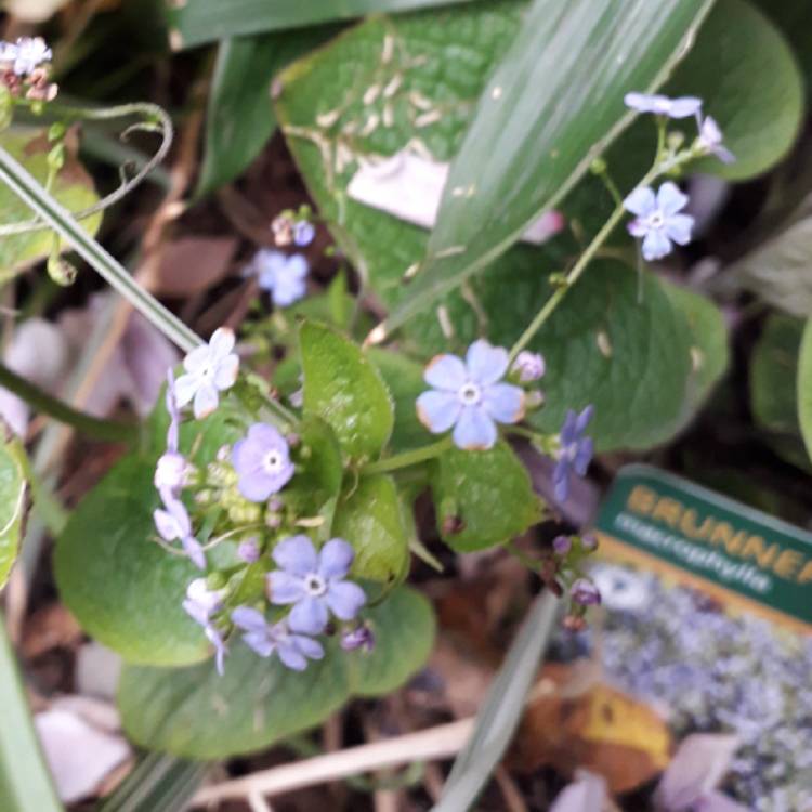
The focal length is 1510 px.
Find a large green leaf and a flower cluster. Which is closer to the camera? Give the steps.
Large green leaf: at (506, 278), depth ≈ 17.6 cm
Flower cluster: at (251, 529), depth ≈ 14.0 cm
Compare the depths: 14.0 < 17.6
Answer: flower cluster
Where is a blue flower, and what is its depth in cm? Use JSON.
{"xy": [470, 396], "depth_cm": 13.5}
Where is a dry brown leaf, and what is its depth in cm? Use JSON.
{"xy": [591, 733], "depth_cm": 18.1}
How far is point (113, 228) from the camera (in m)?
0.224
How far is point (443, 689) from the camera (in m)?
0.197
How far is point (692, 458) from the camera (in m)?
0.198
